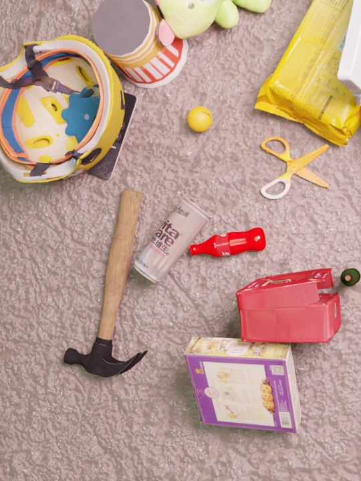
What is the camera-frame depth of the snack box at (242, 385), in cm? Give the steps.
Edges: (191, 385), (296, 385)
Physical span parallel to the image plane ≈ 15.0 cm
Span in pixels = 296 - 191 = 105 px
Focal length ≈ 610 px
Depth = focal length * physical span / span in pixels = 610 * 15.0 / 105 = 87.1 cm
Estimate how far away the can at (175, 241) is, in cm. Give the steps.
Edges: (199, 207), (143, 277)
Physical span parallel to the image plane ≈ 13.9 cm
Span in pixels = sqrt((199 - 143)^2 + (277 - 207)^2) = 90 px
Depth = focal length * physical span / span in pixels = 610 * 13.9 / 90 = 94.2 cm
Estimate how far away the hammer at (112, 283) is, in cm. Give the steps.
Edges: (142, 194), (81, 366)
Physical span parallel to the image plane ≈ 29.9 cm
Span in pixels = sqrt((142 - 81)^2 + (366 - 194)^2) = 182 px
Depth = focal length * physical span / span in pixels = 610 * 29.9 / 182 = 100.2 cm
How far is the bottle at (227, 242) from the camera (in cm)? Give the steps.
Edges: (188, 250), (265, 238)
Physical span parallel to the image plane ≈ 12.1 cm
Span in pixels = sqrt((265 - 188)^2 + (250 - 238)^2) = 78 px
Depth = focal length * physical span / span in pixels = 610 * 12.1 / 78 = 94.6 cm
